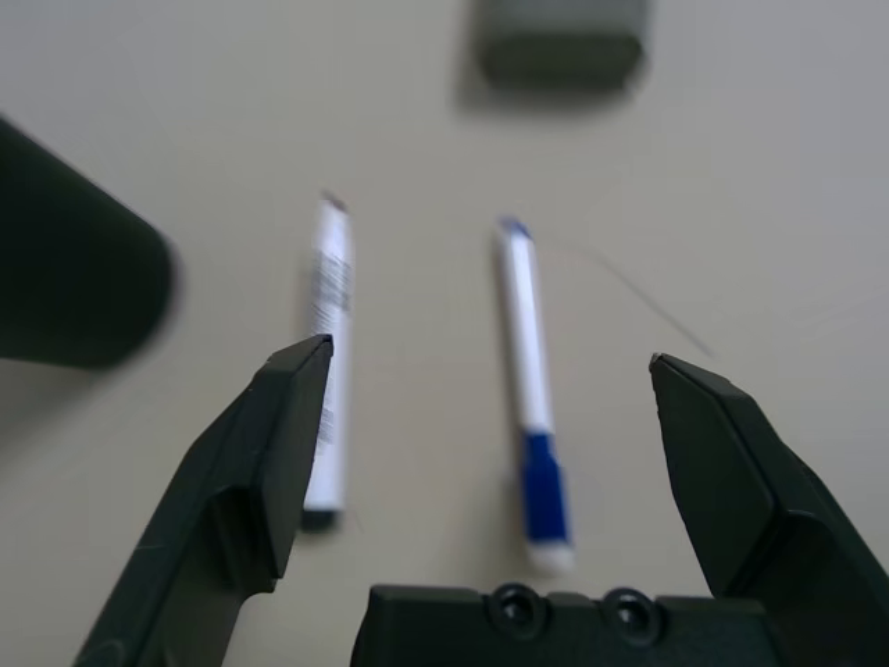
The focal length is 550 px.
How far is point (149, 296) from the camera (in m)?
0.200
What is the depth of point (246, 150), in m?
0.221
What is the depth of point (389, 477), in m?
0.186
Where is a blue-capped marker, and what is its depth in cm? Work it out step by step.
Location: (547, 531)
Opposite edges: (508, 218), (553, 572)
Size in pixels = √((553 - 508)² + (572 - 218)²) = 357 px
Real size ≈ 12.1 cm
Distance from the camera = focal length × real size / size in pixels = 550 × 12.1 / 357 = 18.6 cm
